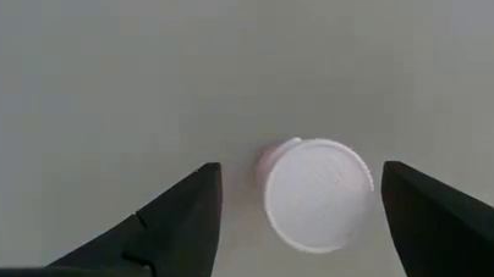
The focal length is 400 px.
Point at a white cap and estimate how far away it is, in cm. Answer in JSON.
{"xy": [316, 195], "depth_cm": 9.1}
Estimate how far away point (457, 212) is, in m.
0.073
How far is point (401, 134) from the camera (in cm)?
15.8
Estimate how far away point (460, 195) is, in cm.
8.2
